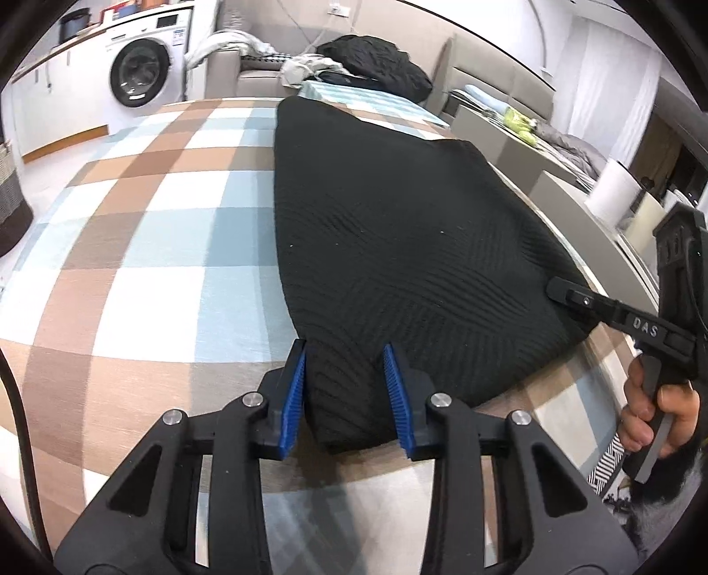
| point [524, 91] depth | 241 cm |
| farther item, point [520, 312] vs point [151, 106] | Point [151, 106] |
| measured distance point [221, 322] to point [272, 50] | 198 cm |
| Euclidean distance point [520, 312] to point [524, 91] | 407 cm |
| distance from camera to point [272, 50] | 129 cm |
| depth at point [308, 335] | 13 cm |
